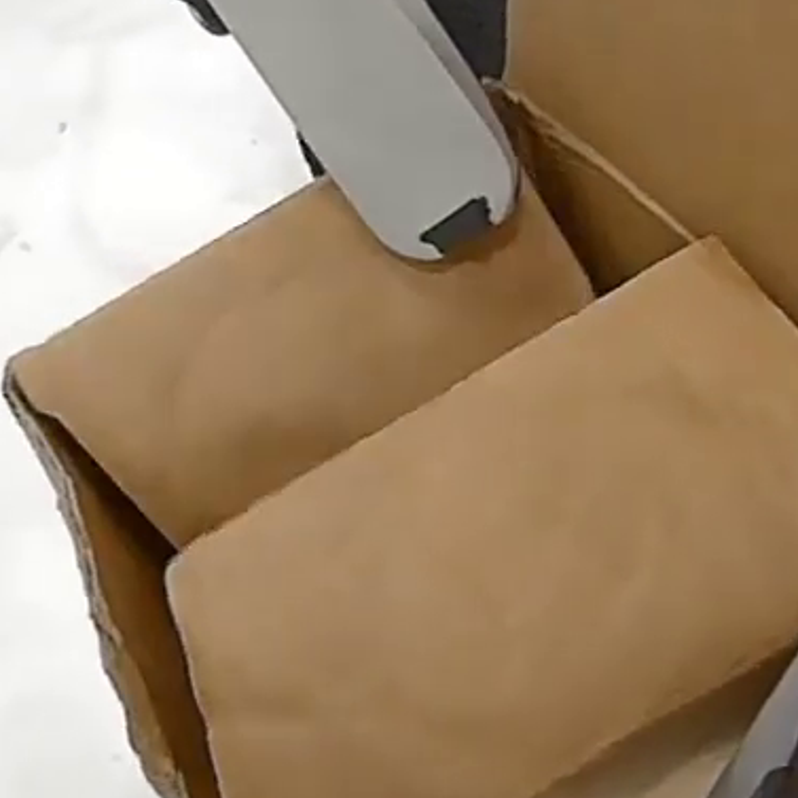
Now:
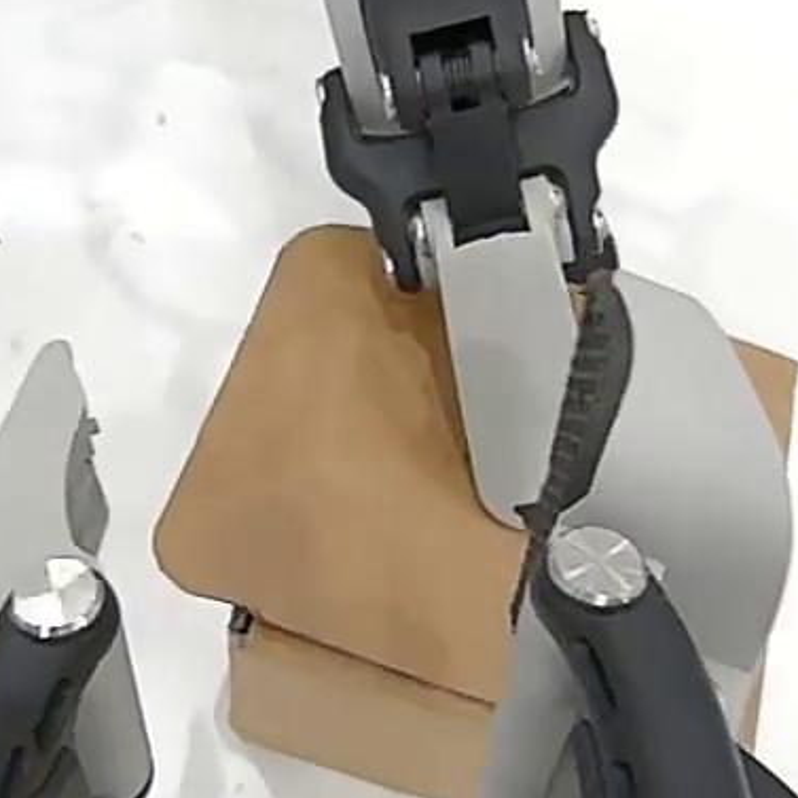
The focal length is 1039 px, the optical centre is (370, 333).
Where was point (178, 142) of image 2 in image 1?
[75, 145]
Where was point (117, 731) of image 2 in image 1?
on the gripper
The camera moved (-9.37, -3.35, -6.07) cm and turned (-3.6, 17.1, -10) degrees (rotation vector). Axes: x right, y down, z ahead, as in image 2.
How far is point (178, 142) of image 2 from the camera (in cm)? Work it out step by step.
Match in image 1: (75, 145)
Lens distortion: small
With the camera's turn undone = (75, 145) rotated by (3.6, -17.1, 10) degrees = (-258, -42)
Shift in x = -258 − 178 = -436 px
Pixels from centre = -258 − 370 = -628 px
Depth = (focal length × move right − pixels from centre × move ahead) ÷ shift = (1039 × (-9.37) − (-628) × (-6.07)) ÷ (-436) = (-9735.43 − 3811.96) ÷ (-436) = -13547.39 ÷ (-436) = 31.1 cm
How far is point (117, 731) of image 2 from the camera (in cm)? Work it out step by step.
Match in image 1: it moves with the camera, so can't triangulate
Depth by eye ≈ 8.9 cm
